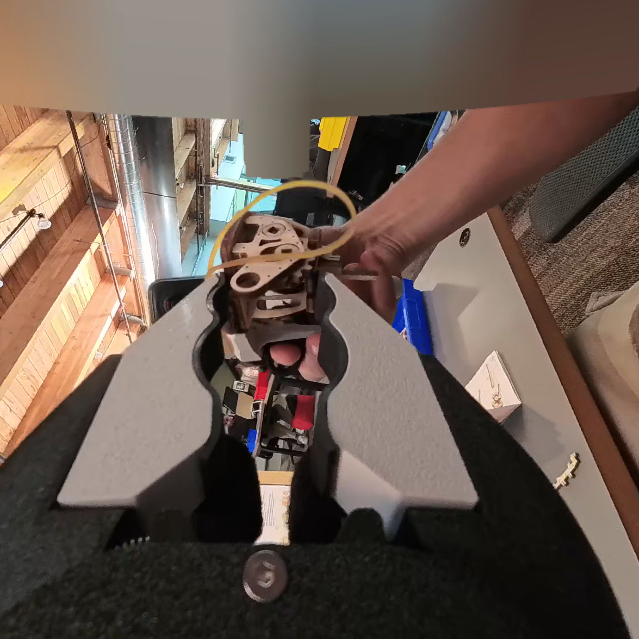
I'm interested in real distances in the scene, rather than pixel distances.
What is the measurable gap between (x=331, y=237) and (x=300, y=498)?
15.7 centimetres

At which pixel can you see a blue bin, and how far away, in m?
[412,319], 0.777 m

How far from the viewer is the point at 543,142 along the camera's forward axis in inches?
12.15

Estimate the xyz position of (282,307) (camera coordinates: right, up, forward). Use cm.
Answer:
(-1.6, 0.5, 14.2)

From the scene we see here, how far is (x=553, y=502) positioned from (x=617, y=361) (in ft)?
1.561

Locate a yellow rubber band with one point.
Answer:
[283, 187]

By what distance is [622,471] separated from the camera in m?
0.396

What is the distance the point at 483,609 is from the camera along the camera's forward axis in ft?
0.164

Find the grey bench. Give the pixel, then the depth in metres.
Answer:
(501, 329), 0.572 metres

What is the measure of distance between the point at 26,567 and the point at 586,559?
82 mm

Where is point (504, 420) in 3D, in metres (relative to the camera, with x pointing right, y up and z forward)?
(0.217, -0.122, 0.487)

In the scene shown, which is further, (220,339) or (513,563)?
(220,339)

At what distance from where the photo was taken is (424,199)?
0.326 metres

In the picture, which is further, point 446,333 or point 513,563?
point 446,333

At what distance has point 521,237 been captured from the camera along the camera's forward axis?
62.98 inches

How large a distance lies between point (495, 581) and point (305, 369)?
0.626 feet

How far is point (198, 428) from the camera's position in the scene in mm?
72

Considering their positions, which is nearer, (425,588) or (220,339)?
(425,588)

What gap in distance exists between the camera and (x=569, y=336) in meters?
0.549

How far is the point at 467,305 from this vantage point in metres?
0.673

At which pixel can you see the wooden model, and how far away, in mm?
[268,267], 131 mm
